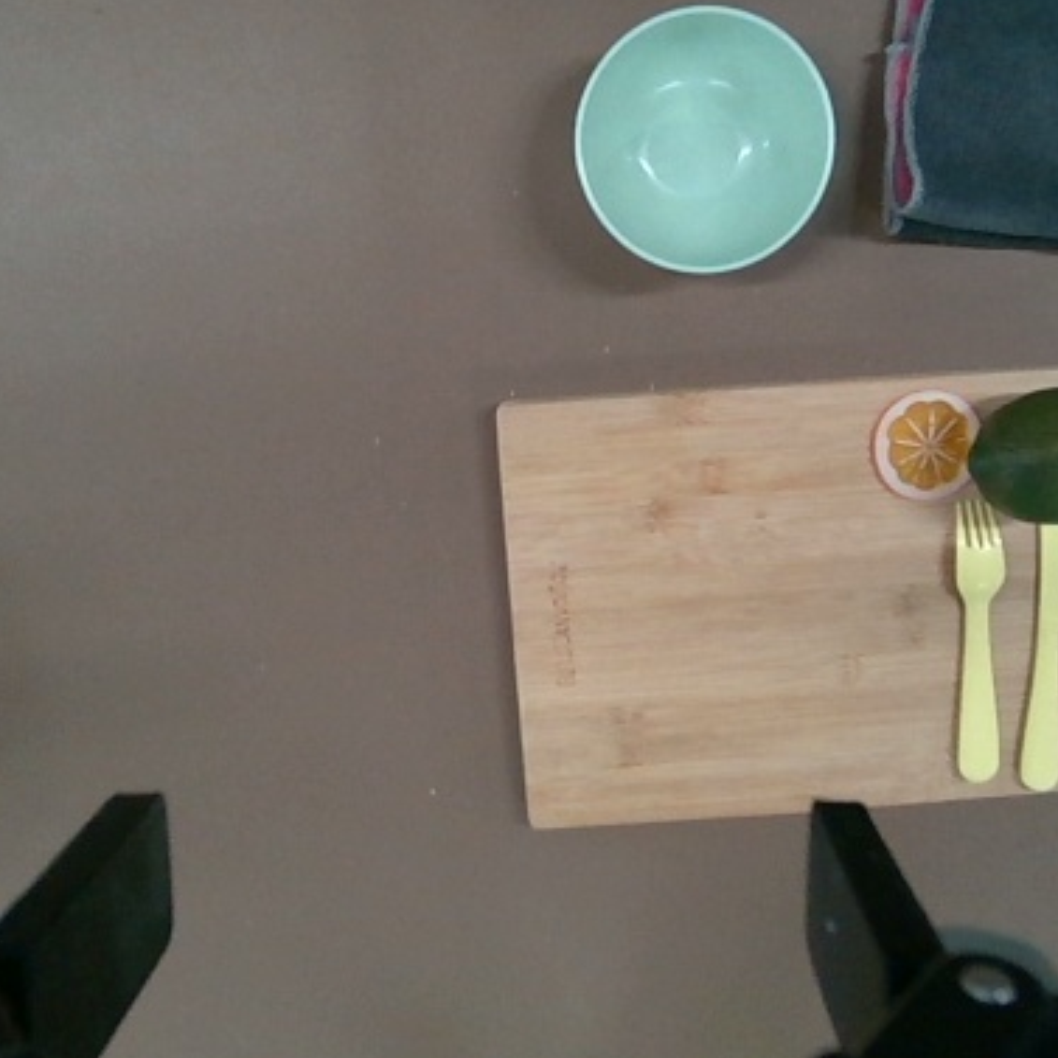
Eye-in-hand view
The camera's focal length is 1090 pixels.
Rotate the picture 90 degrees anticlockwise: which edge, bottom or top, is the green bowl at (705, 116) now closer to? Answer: top
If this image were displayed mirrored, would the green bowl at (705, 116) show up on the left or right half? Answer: left
